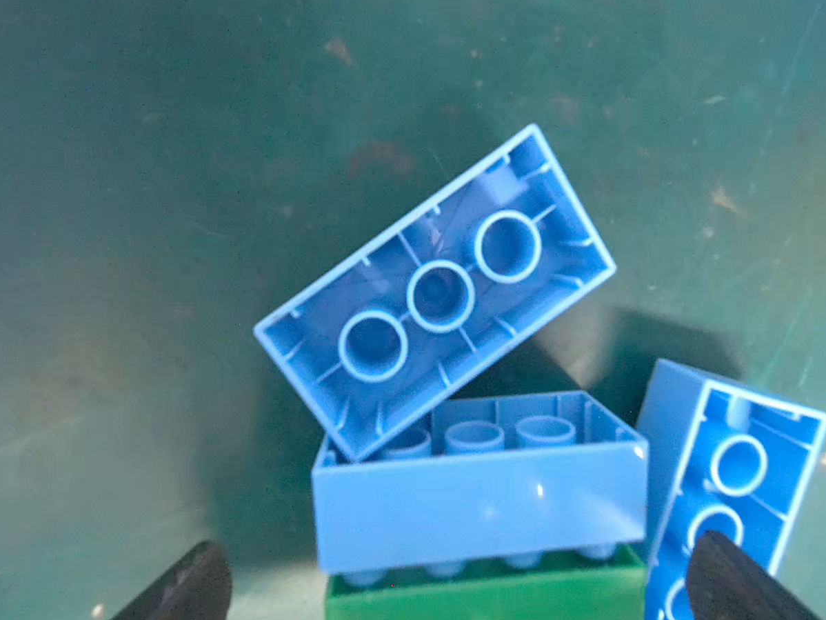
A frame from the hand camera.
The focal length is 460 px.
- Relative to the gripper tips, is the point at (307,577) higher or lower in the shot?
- lower
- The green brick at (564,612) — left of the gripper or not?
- no
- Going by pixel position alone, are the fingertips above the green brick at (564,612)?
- yes
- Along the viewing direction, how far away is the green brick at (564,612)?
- about 3.5 inches
